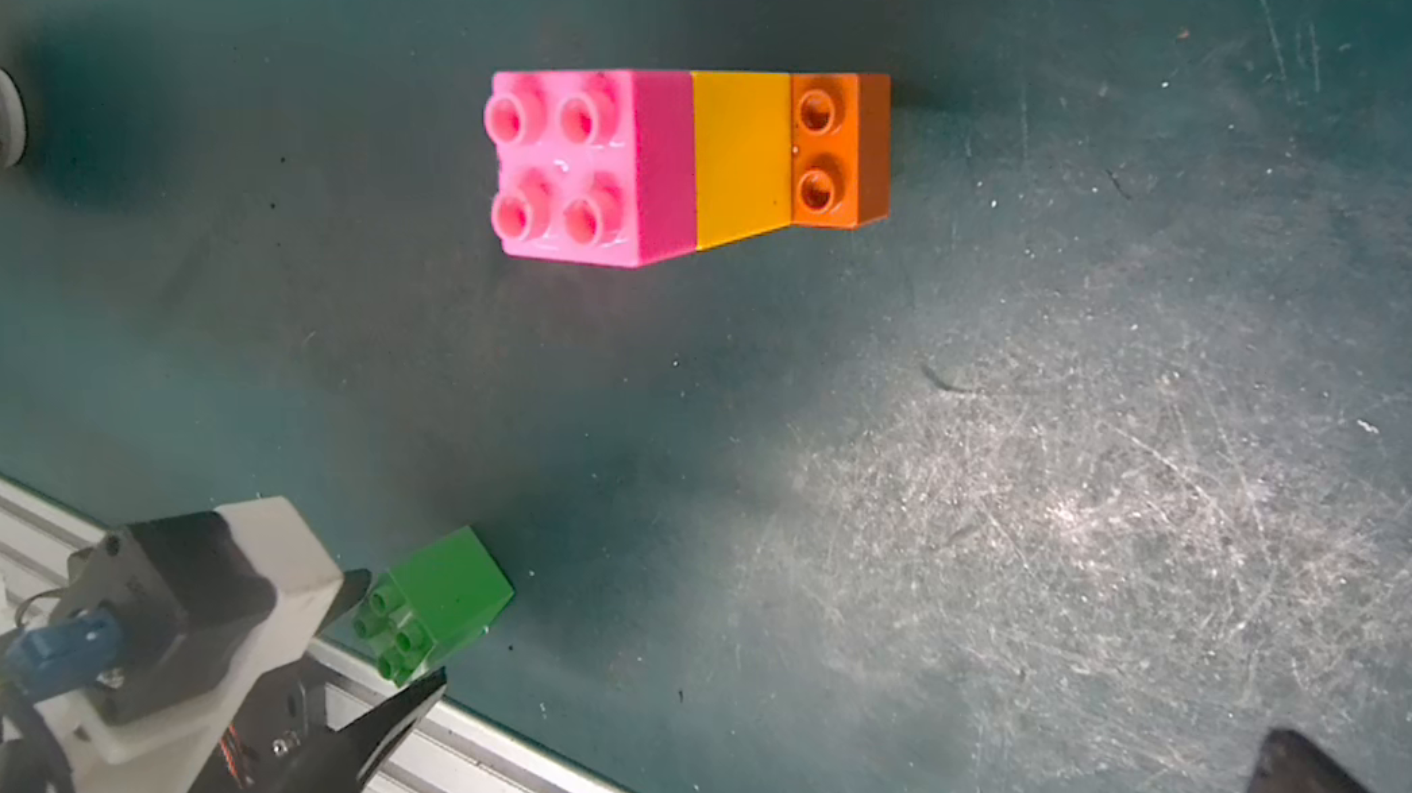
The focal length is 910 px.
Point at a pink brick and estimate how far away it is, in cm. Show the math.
Position in the image: (589, 138)
Edge pixels: (498, 171), (692, 166)
Span in the image = √((692 - 498)² + (171 - 166)²) = 194 px
Real span ≈ 3.6 cm
Distance = focal length × real span / span in the image = 910 × 3.6 / 194 = 16.9 cm
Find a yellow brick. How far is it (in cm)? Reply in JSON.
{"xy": [743, 104], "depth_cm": 18.7}
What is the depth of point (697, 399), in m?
0.300
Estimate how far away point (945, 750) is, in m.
0.277
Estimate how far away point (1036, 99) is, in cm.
23.7
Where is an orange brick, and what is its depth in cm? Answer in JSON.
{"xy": [841, 104], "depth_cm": 20.3}
